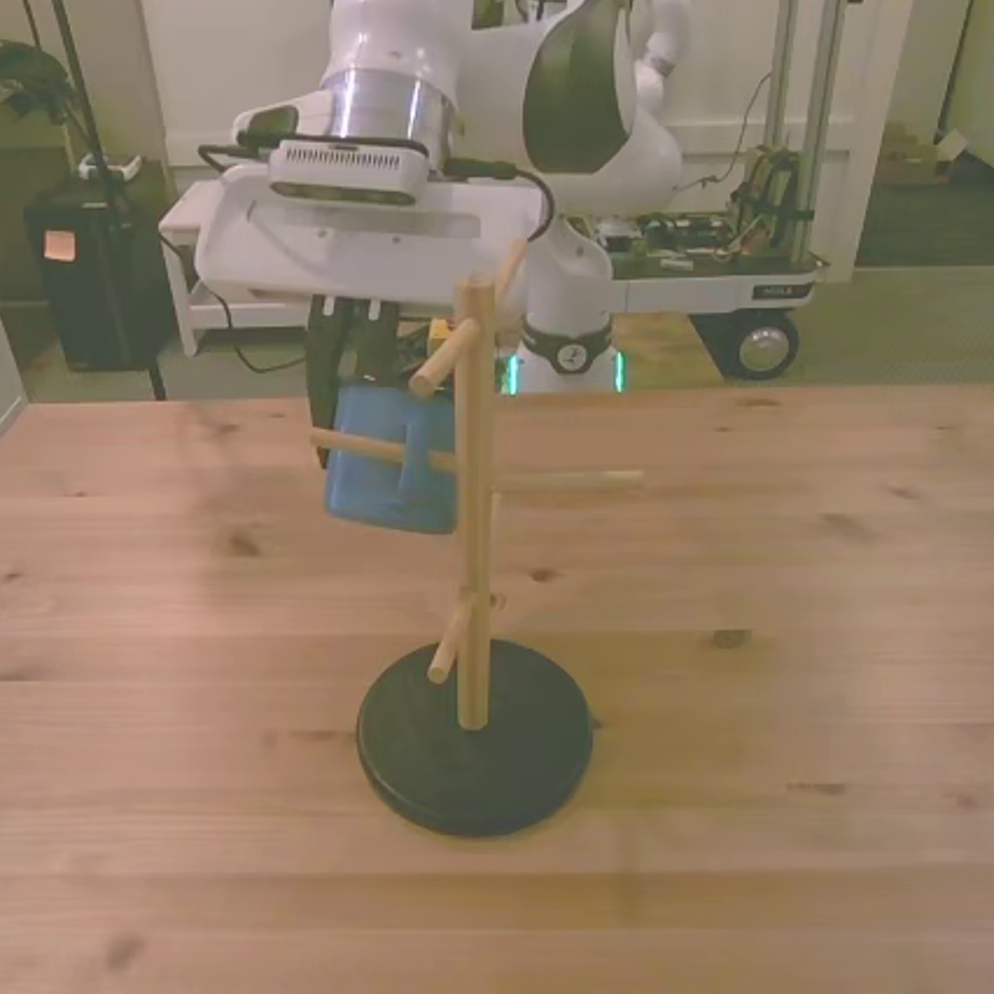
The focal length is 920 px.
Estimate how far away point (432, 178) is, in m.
0.541
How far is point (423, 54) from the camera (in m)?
0.539
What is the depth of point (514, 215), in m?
0.529
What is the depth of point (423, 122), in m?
0.533
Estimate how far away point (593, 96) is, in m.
0.575
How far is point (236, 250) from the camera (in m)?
0.551
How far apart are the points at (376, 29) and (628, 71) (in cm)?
16.6
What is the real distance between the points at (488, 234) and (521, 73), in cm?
13.1
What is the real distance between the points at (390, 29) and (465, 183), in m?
0.100
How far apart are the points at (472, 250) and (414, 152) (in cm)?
6.6
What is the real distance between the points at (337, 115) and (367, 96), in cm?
2.0
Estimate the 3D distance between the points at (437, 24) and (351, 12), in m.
0.052
